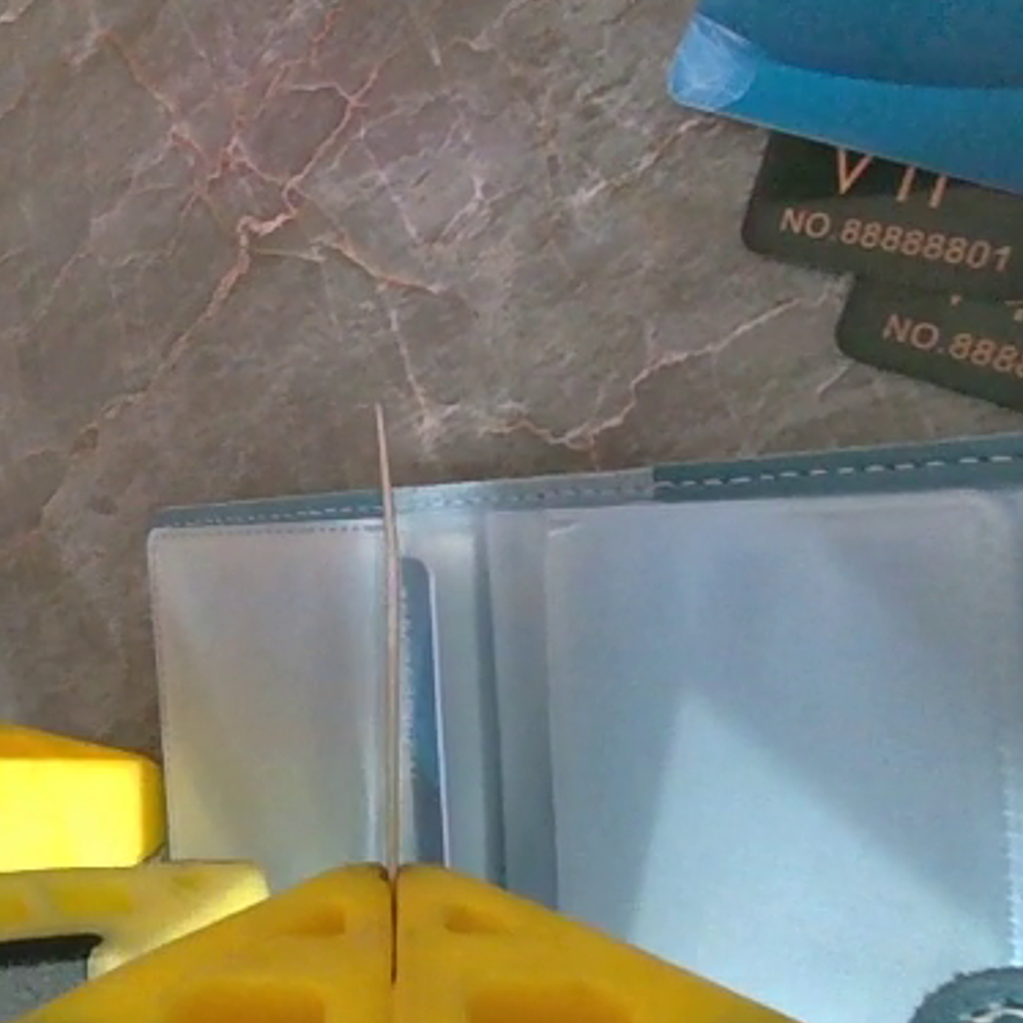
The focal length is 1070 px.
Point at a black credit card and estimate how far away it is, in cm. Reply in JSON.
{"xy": [843, 211], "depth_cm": 11.9}
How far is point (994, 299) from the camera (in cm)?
11.0
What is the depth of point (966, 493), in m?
0.108
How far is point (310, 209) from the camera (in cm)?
17.5
